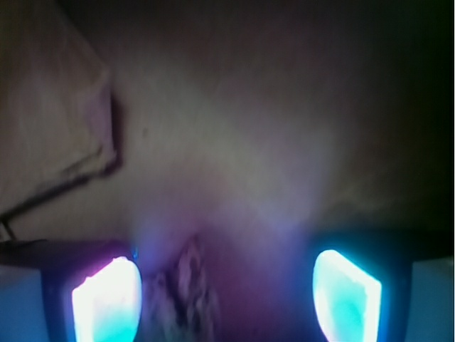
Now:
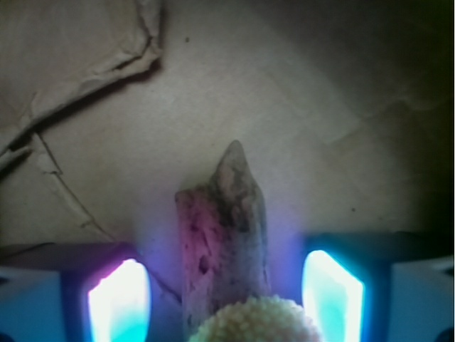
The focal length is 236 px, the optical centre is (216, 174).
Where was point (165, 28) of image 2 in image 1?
[123, 122]
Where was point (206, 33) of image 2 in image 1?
[167, 125]
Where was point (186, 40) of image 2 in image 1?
[146, 133]
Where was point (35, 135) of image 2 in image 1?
out of view
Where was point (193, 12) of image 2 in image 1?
[153, 102]
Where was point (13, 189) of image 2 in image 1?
out of view
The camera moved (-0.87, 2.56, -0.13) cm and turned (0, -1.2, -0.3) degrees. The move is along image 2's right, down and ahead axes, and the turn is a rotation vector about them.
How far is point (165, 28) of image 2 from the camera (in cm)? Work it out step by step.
In image 1: (123, 122)
Lens distortion: small
Corrected for the turn = (123, 122) rotated by (0, 1.2, 0.3) degrees = (129, 122)
Shift in y = 122 - 28 = 94 px
Pixels from centre = 122 - 174 = -52 px
Depth = (focal length × move down - pixels from centre × move ahead) / shift = (236 × 2.56 - (-52) × (-0.13)) / 94 = (604.16 - 6.76) / 94 = 597.4 / 94 = 6.4 cm
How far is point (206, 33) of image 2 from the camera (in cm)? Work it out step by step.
In image 1: (167, 125)
Lens distortion: small
Corrected for the turn = (167, 125) rotated by (0, 1.2, 0.3) degrees = (172, 125)
Shift in y = 125 - 33 = 92 px
Pixels from centre = 125 - 174 = -49 px
Depth = (focal length × move down - pixels from centre × move ahead) / shift = (236 × 2.56 - (-49) × (-0.13)) / 92 = (604.16 - 6.37) / 92 = 597.79 / 92 = 6.5 cm
